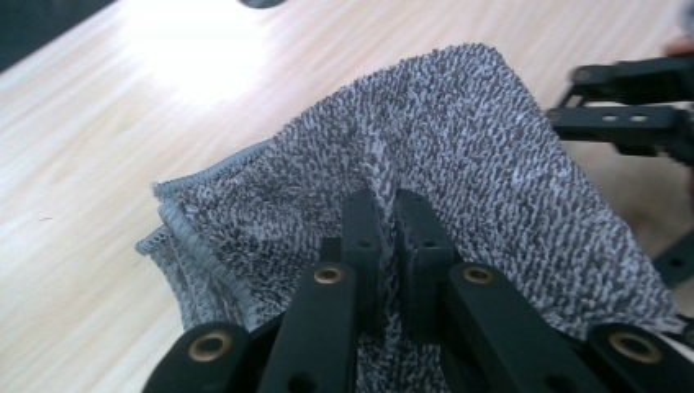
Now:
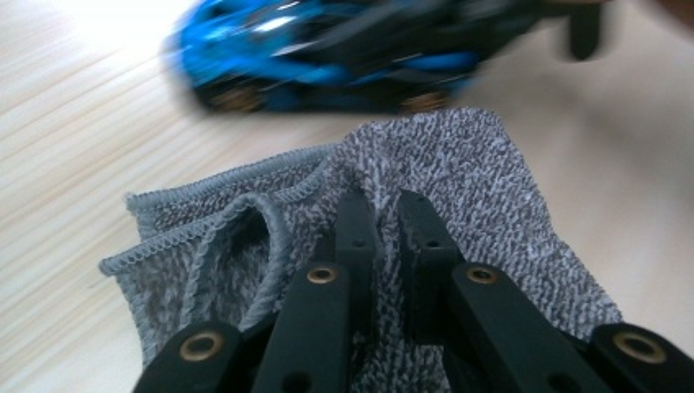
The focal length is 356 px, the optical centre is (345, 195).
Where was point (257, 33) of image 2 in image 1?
hidden
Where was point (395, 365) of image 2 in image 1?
moved
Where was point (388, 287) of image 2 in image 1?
moved
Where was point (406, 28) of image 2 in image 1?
moved
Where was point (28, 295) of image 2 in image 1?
out of view
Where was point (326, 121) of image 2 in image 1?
hidden
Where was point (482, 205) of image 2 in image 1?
moved
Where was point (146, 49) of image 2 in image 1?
hidden
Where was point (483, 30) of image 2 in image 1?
moved
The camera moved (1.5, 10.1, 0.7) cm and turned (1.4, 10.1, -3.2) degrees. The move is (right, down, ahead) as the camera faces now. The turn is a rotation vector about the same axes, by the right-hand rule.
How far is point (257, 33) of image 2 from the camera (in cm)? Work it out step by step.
Same point in image 1: hidden, so can't triangulate
Depth ≈ 16.2 cm
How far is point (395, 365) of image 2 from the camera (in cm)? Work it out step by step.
Same point in image 1: it moved, so can't triangulate
Depth ≈ 7.9 cm
